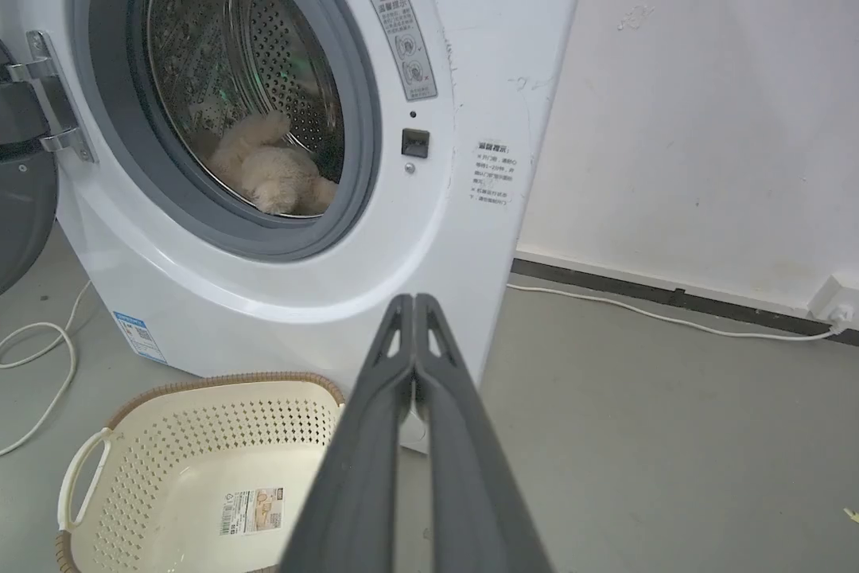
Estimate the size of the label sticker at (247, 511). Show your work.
Real size: about 8.8 cm
Endpoints: (222, 512), (282, 510)
Size in the image = sqrt((282 - 222)^2 + (512 - 510)^2) = 60 px
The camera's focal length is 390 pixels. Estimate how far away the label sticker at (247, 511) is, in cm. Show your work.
Distance = focal length * real size / size in the image = 390 * 8.8 / 60 = 57.2 cm
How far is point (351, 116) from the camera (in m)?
0.340
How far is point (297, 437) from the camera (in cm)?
63.9
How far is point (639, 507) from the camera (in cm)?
59.1
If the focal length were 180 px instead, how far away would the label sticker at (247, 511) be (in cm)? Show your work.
Distance = focal length * real size / size in the image = 180 * 8.8 / 60 = 26.4 cm
